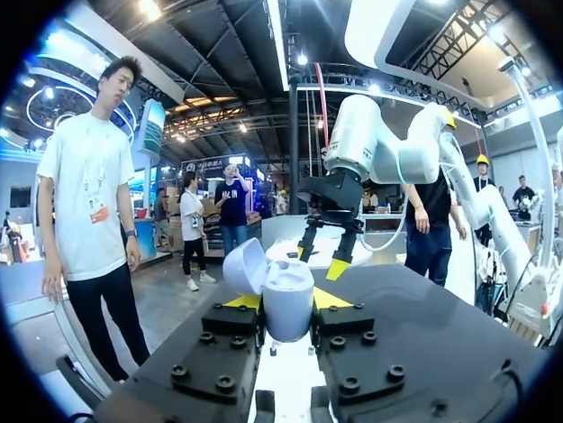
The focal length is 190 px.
Need depth of the case near (x=287, y=304) from the camera.

Measured from the camera, the case near (x=287, y=304) is 7.8 centimetres away.

What distance separates the point at (x=279, y=373) from the case near (x=287, y=304)?

The direct distance between the point at (x=279, y=373) and the case near (x=287, y=304) works out to 21.3 centimetres.

depth of the point at (x=337, y=63)

The depth of the point at (x=337, y=63) is 253.2 centimetres.

The point at (x=337, y=63) is how far from the point at (x=309, y=70)?

The direct distance between the point at (x=309, y=70) and the point at (x=337, y=63) works out to 57.4 centimetres.

